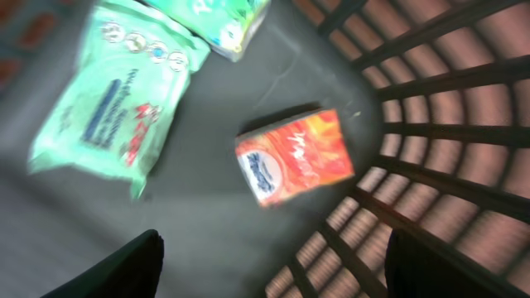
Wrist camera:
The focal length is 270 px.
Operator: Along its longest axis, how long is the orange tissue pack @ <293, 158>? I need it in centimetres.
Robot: 7.2
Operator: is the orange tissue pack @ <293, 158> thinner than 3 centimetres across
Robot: No.
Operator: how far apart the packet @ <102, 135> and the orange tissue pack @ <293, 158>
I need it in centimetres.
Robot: 12.6
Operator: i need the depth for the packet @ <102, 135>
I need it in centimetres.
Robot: 17.3
